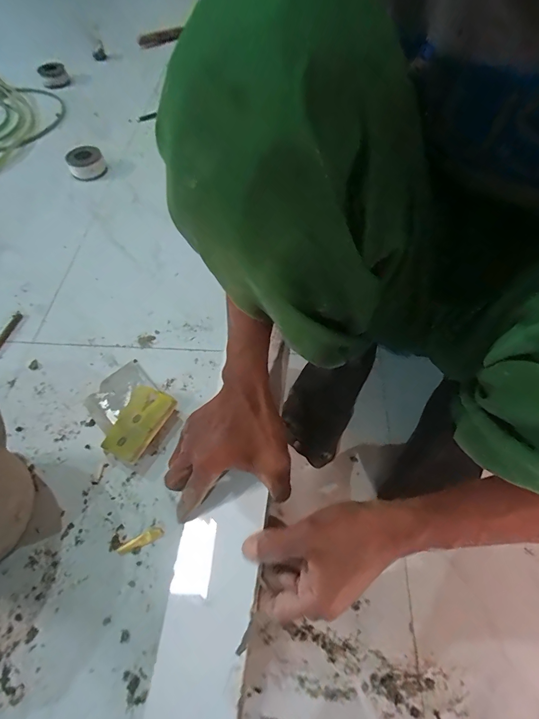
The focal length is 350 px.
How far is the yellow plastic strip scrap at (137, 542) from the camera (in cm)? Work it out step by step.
Edge pixels: (120, 554), (162, 528)
True size ≈ 6.3 cm
Size in pixels = sqrt((162 - 120)^2 + (554 - 528)^2) = 49 px
Depth = focal length * true size / size in pixels = 350 * 6.3 / 49 = 45.0 cm
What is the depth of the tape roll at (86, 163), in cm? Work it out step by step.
Edge pixels: (66, 163), (106, 163)
True size ≈ 10.6 cm
Size in pixels = 106 - 66 = 40 px
Depth = focal length * true size / size in pixels = 350 * 10.6 / 40 = 92.8 cm
